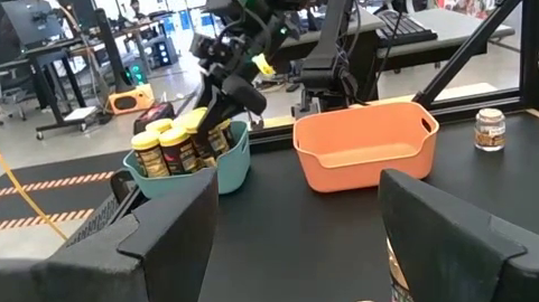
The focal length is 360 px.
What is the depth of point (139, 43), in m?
4.64
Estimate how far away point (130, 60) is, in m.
4.51
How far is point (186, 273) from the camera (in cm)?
7.9
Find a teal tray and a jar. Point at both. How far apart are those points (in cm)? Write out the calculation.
Teal tray: pixel (234, 161), depth ≈ 59.4 cm
Jar: pixel (491, 118), depth ≈ 56.2 cm
Gap in the image plane ≈ 40.8 cm
Depth gap = 59.4 - 56.2 = 3.2 cm
Total distance = √(gap in the image plane² + depth gap²) = √(40.8² + 3.2²) = 40.9 cm
